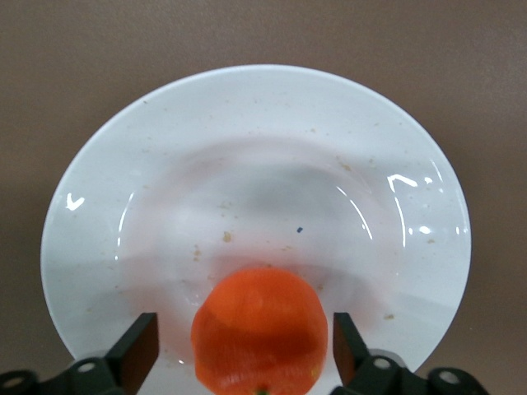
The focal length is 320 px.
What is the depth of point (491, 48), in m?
0.170
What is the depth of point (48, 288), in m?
0.161
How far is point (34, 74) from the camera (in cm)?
15.7
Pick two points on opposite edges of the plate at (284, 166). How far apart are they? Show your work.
Actual span ~ 21.0 cm
Opposite edges: (42, 250), (464, 202)
Span in pixels = sqrt((464 - 42)**2 + (250 - 202)**2) = 425 px
